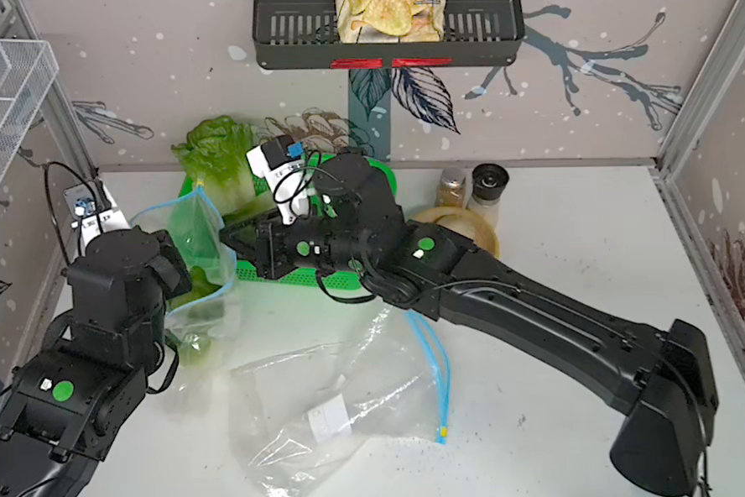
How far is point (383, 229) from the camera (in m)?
0.583
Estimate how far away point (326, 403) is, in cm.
83.8
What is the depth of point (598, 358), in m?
0.490
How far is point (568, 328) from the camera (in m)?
0.506
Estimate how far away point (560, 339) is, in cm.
50.2
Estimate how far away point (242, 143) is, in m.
1.069
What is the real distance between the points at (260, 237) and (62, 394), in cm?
23.7
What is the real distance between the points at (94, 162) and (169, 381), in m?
0.826
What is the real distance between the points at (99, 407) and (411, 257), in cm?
28.9
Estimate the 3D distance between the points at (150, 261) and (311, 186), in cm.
16.5
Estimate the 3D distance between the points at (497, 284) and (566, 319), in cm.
6.3
